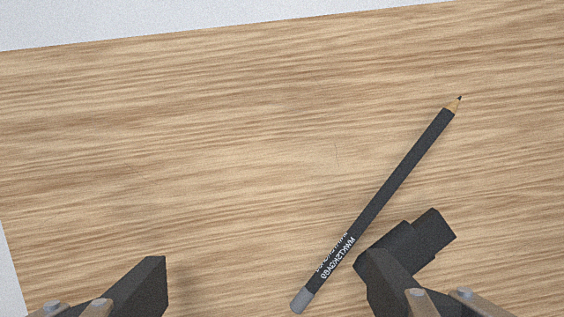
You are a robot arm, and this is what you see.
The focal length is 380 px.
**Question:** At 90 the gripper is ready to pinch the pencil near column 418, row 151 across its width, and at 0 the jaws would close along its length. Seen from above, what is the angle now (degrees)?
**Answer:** 51°.

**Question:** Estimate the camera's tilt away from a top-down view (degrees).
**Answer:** 13°.

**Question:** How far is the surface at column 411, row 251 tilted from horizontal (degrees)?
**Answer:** 0°.

